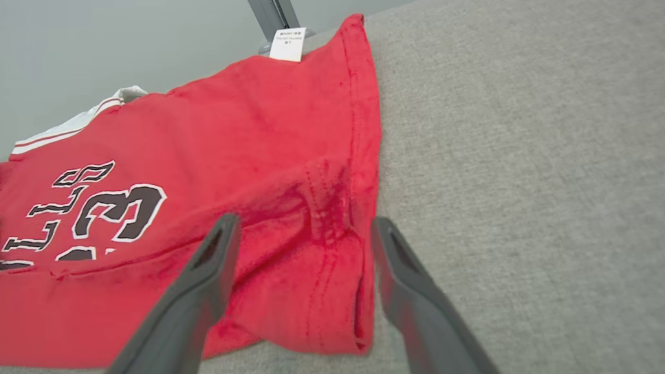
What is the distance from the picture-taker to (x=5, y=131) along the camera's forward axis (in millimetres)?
728

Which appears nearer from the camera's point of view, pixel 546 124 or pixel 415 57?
pixel 546 124

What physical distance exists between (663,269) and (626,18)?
0.512ft

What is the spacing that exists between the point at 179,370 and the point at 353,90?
0.583 ft

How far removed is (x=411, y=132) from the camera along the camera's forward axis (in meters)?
0.184

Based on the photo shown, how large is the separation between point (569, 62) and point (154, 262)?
24.2cm

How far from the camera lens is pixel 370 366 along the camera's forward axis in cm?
11.9

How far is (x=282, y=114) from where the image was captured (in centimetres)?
22.1

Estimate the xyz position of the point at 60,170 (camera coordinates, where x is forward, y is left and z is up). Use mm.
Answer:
(281, 244, 15)

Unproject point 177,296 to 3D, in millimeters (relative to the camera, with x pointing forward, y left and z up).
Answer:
(71, 35, -24)

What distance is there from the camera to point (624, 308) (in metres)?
0.111

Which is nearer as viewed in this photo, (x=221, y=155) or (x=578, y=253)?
(x=578, y=253)

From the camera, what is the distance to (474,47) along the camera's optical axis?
0.218 meters

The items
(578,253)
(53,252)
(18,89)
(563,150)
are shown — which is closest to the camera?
(578,253)

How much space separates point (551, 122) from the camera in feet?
0.540

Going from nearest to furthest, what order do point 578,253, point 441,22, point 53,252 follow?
point 578,253
point 53,252
point 441,22

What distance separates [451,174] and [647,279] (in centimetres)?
7.8

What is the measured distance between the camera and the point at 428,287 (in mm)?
79

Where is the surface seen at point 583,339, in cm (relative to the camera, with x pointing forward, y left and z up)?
(10.9, -8.2, -5.0)

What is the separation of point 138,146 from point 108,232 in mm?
85

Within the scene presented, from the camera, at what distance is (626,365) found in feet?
0.334

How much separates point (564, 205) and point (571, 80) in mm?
79

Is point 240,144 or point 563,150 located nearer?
point 563,150
